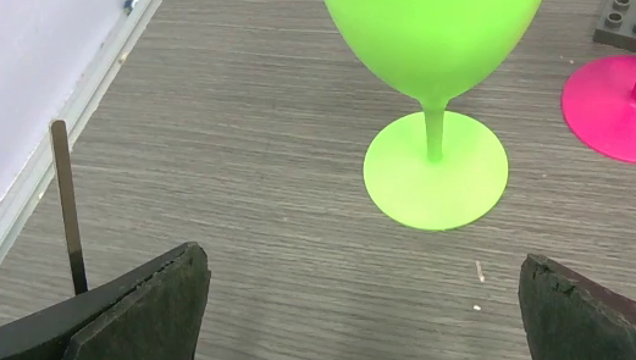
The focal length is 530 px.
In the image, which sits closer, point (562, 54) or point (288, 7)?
point (562, 54)

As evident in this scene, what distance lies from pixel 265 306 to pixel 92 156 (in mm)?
148

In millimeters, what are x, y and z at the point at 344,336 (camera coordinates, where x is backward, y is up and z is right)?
(-230, -69, 12)

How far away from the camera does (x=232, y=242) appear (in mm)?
269

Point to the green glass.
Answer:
[433, 6]

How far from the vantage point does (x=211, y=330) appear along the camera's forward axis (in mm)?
245

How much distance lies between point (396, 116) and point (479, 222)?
0.265 ft

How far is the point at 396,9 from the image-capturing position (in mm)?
153

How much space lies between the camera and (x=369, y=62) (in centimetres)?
18.9

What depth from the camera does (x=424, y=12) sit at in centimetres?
15.1

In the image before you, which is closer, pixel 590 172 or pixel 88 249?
pixel 590 172

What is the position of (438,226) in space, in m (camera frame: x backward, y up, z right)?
(-0.249, -0.022, 0.059)

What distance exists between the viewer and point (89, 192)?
30.6 centimetres

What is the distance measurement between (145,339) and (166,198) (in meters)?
0.188

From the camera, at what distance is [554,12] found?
318 mm

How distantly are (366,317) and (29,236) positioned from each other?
19.0cm

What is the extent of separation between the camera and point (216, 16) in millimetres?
375

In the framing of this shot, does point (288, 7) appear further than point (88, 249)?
Yes
